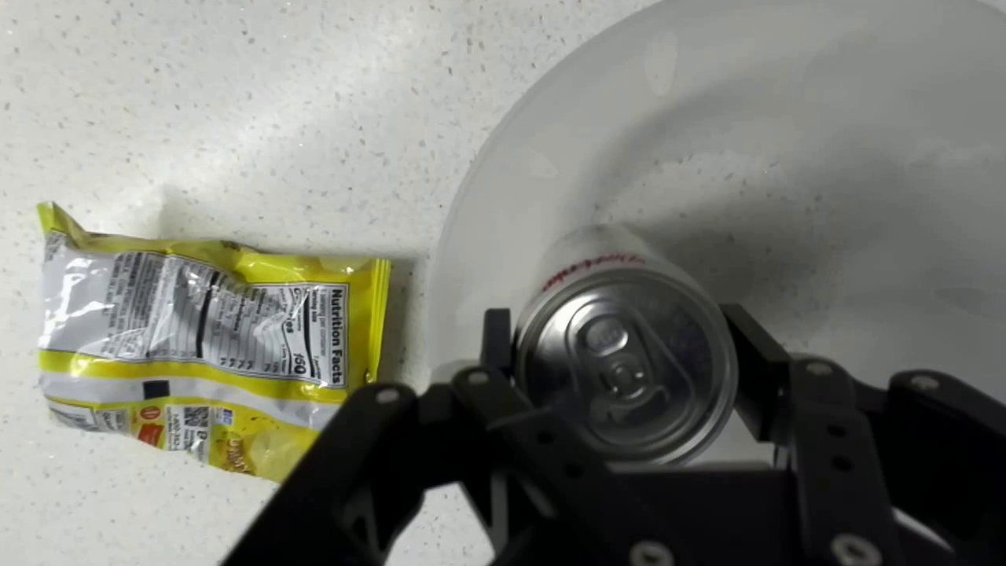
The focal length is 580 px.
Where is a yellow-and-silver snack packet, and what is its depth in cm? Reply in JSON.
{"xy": [211, 338], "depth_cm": 23.6}
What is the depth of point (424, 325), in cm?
27.3
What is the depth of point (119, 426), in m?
0.247
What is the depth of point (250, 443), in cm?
26.0
